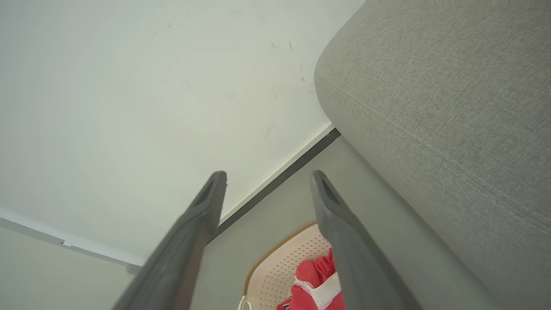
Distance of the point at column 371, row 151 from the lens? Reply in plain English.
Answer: The depth of the point at column 371, row 151 is 0.317 m.
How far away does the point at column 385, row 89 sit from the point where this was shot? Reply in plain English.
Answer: The point at column 385, row 89 is at a depth of 0.255 m.
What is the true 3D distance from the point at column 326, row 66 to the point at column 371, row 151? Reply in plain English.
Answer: A straight line from the point at column 326, row 66 to the point at column 371, row 151 would be 0.194 m long.
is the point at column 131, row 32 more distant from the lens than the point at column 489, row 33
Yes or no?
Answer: yes
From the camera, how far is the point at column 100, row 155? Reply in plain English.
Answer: The distance between the lens and the point at column 100, row 155 is 0.652 m.
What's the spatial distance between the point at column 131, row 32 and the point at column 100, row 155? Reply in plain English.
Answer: distance from the point at column 131, row 32 to the point at column 100, row 155 is roughly 0.393 m
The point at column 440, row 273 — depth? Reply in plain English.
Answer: The depth of the point at column 440, row 273 is 0.384 m.
